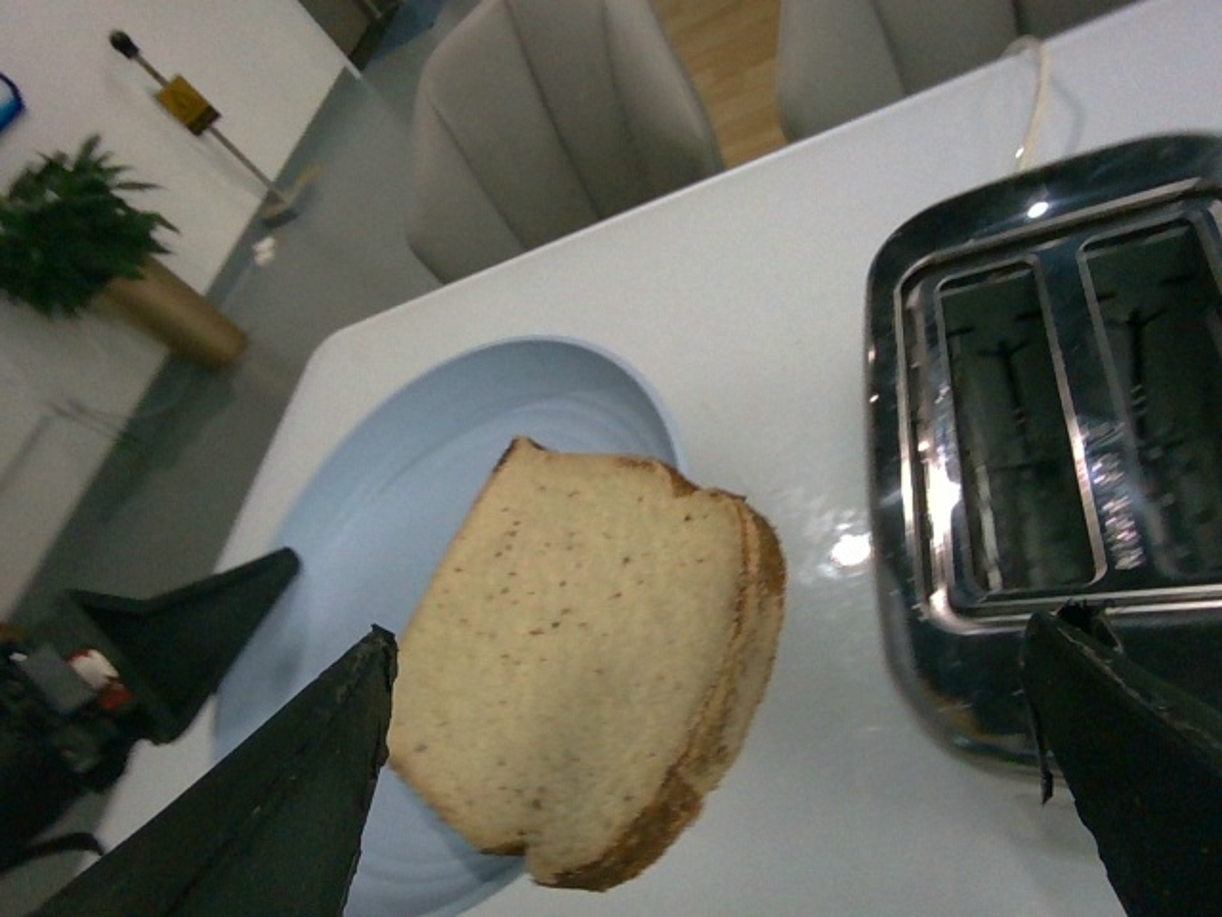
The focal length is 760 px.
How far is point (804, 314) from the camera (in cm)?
61.9
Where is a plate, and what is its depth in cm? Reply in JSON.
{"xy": [371, 526], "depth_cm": 31.7}
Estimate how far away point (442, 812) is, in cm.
19.1
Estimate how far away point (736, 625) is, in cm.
15.6
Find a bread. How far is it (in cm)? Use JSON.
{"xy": [587, 648], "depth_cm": 18.6}
